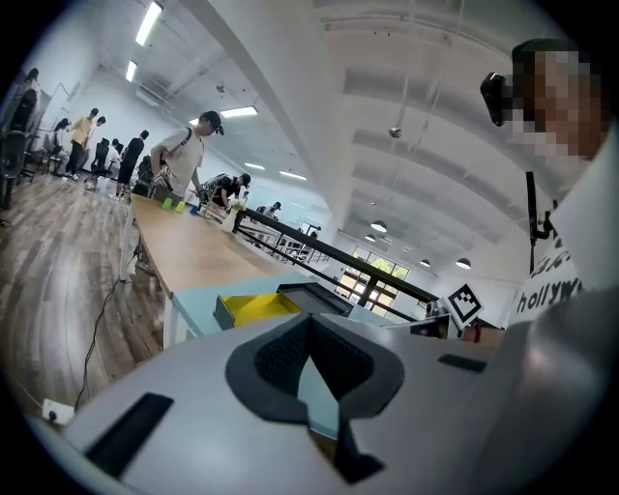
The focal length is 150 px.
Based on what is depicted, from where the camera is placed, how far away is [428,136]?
1.96 meters

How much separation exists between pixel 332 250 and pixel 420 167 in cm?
365.0

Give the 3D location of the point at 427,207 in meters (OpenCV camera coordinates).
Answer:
(3.832, -1.231, 3.873)

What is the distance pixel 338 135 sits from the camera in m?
2.46

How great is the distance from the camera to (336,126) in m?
2.21

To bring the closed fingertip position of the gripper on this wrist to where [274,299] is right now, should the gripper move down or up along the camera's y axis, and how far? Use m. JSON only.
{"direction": "down", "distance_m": 0.118}

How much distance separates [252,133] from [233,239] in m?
4.63

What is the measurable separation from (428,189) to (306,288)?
4.71m

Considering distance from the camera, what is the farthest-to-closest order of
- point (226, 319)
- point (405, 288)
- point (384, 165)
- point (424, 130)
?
1. point (384, 165)
2. point (424, 130)
3. point (405, 288)
4. point (226, 319)

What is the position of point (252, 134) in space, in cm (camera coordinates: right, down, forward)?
(-180.8, -356.0, 385.6)

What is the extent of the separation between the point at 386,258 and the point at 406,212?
218.1 centimetres

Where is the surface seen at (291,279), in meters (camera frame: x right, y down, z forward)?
(-0.097, 0.190, 0.786)

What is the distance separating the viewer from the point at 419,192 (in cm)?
366.4

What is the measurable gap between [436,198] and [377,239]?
2.78m

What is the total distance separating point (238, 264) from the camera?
643 mm

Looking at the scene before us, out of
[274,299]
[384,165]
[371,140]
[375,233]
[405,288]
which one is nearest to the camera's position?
[274,299]

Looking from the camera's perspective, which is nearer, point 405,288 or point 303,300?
point 303,300

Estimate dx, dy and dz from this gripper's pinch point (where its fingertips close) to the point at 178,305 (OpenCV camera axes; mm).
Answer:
(-314, 86, 149)

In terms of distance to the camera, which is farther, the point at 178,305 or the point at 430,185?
the point at 430,185

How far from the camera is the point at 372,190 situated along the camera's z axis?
4.61 m

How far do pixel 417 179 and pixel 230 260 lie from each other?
461.3 cm

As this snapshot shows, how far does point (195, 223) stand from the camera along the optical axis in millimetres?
897

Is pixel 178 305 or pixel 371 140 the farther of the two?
pixel 371 140

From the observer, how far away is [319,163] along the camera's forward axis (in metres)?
2.47

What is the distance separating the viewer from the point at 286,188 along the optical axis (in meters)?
5.54

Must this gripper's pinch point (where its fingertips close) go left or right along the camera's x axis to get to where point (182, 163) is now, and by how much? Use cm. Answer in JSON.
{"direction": "left", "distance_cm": 112.7}

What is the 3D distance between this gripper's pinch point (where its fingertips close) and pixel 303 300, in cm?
36.7
